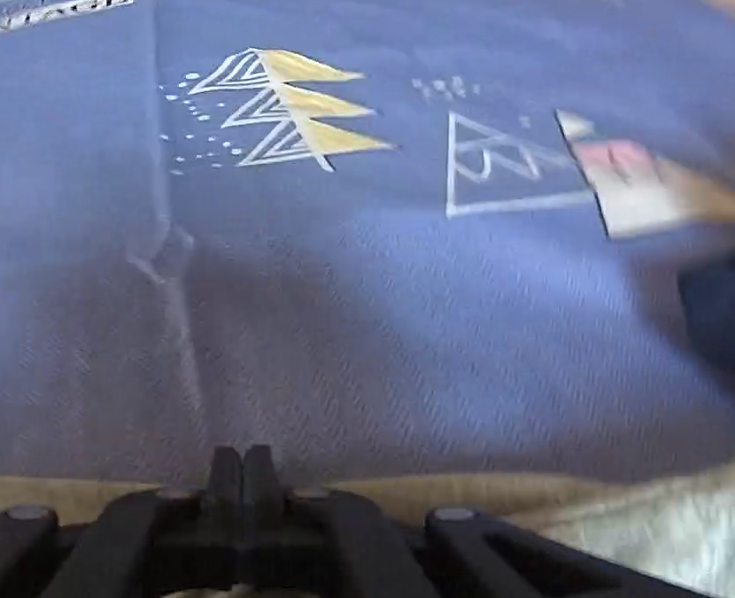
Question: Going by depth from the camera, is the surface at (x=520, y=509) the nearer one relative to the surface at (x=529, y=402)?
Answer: yes

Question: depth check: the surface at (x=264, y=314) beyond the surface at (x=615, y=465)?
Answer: yes

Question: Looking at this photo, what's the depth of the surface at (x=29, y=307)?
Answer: Roughly 20.8 cm.

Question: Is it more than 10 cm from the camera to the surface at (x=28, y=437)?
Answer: yes

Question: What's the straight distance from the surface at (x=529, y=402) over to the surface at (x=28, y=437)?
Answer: The distance is about 14.6 cm.

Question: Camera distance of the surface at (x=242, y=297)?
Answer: I'd estimate 21.8 cm.

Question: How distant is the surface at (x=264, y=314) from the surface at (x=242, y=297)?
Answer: I get 1.1 cm.

